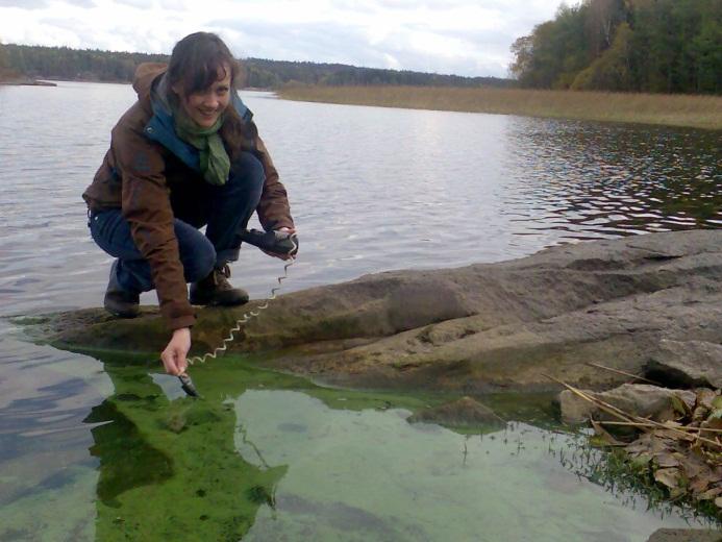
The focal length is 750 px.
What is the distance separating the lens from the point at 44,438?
3.09 m

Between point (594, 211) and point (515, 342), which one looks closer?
point (515, 342)

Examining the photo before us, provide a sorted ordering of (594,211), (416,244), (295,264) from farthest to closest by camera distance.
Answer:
(594,211) > (416,244) > (295,264)

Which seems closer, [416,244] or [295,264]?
[295,264]

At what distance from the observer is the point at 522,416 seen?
3.55 metres

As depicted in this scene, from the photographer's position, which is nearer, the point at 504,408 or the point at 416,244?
the point at 504,408

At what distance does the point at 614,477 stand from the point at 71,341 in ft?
9.87

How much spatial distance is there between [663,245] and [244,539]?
4.21m

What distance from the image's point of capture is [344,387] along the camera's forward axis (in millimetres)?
3859

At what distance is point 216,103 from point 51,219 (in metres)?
5.74

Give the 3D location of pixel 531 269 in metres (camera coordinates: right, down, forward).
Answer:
(1.12, -0.01, 4.90)

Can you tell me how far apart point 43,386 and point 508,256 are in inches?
207

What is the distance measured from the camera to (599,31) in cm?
6761

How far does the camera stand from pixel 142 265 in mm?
3837

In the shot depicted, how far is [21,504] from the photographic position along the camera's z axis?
101 inches

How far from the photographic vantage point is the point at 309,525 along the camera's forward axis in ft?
8.20

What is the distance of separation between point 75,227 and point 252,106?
43156mm

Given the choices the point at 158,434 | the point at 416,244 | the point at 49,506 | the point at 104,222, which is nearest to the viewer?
the point at 49,506

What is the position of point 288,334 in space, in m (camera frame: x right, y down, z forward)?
(-0.42, 0.37, 4.36)

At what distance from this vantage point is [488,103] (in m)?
49.6

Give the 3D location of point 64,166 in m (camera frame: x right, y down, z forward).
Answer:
(-5.03, -1.77, 12.72)

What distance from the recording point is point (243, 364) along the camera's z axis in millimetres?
4118

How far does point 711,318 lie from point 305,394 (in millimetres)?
2342
